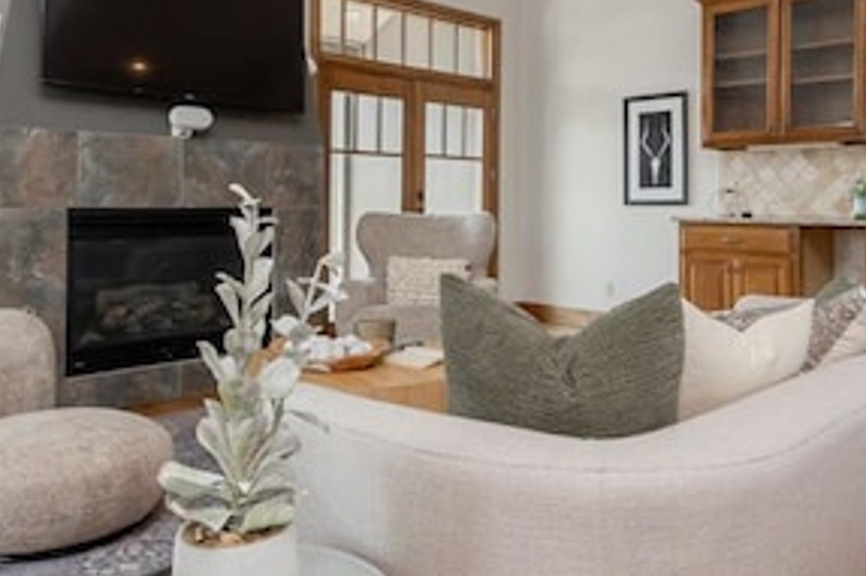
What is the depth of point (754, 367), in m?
1.480
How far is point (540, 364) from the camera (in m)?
1.241
